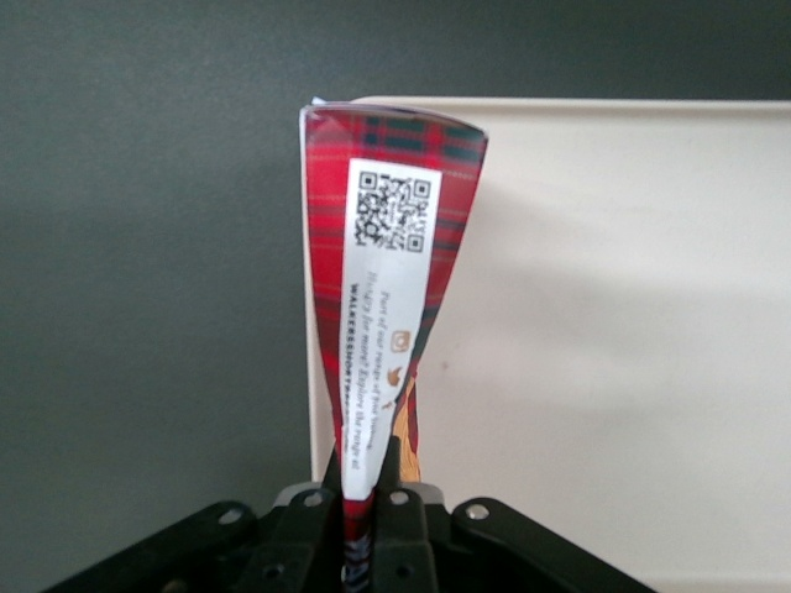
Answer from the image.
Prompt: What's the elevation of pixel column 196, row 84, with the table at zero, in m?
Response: Around 0.000 metres.

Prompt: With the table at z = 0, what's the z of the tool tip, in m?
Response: Around 0.090 metres.

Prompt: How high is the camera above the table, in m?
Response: Around 0.239 metres.

